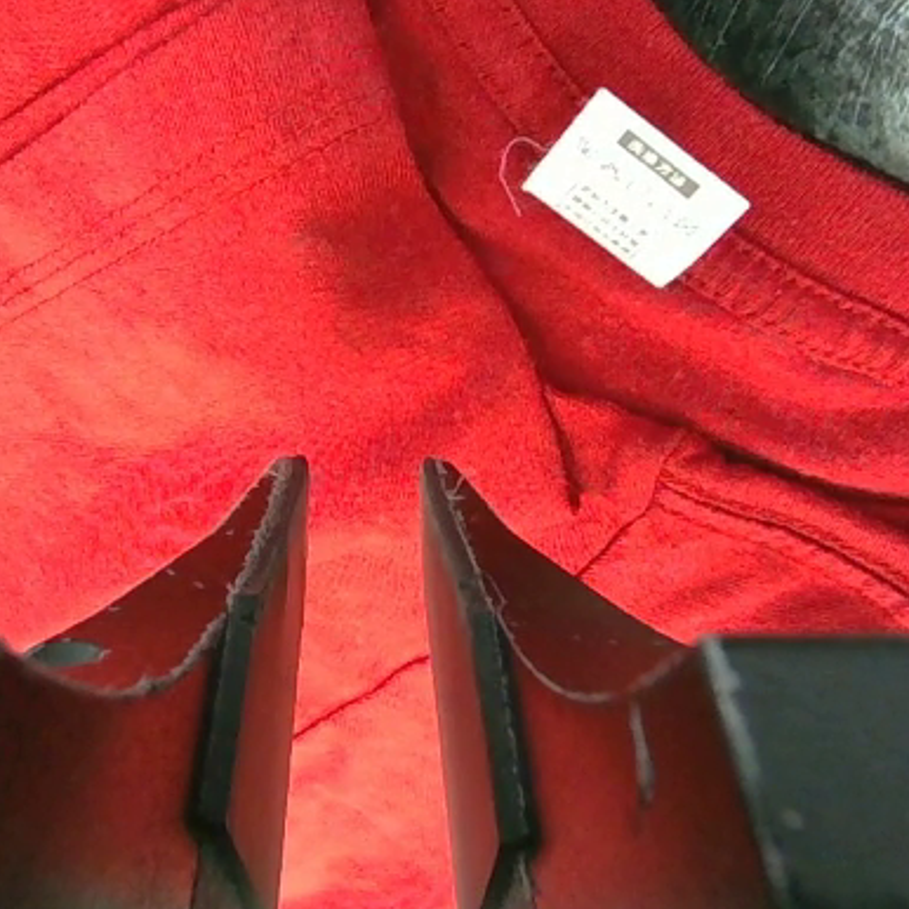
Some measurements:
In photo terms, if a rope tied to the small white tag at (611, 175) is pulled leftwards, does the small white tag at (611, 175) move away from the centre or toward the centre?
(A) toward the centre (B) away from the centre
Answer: A
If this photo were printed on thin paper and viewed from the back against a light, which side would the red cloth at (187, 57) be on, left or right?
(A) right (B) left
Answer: A
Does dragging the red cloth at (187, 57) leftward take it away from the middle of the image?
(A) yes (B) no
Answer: A
